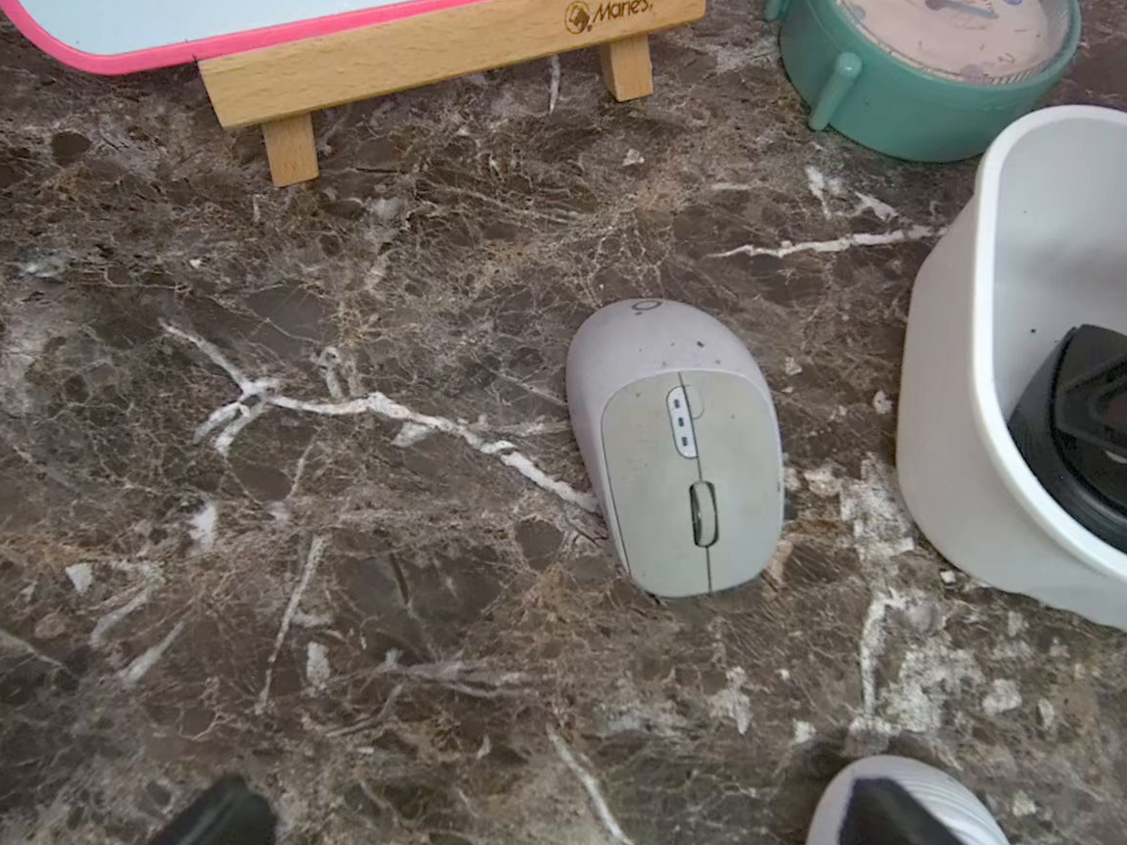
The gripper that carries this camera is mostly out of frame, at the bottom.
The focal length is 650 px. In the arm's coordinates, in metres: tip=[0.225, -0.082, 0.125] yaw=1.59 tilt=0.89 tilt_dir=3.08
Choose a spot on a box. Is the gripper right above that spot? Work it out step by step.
Box: at (954, 428)
Where the gripper would land: (519, 781)
Gap right in the picture ~ 0.127 m
Gap up in the picture ~ 0.091 m
Picture right, in the arm's axes = (cos(yaw), sin(yaw)) = (cos(1.59), sin(1.59)) = (-0.019, 1.000)
Picture up, in the arm's axes = (-sin(yaw), cos(yaw)) = (-1.000, -0.019)
Move = gap right * picture right + gap up * picture up = 0.127 * (-0.019, 1.000) + 0.091 * (-1.000, -0.019) = (-0.093, 0.125) m
Goal = tip + move = (0.225, -0.082) + (-0.093, 0.125) = (0.132, 0.043) m
Distance to move = sqrt((-0.093)**2 + 0.125**2) = 0.156 m
Lined up (within 0.02 m)? 0.156 >= 0.02, so no
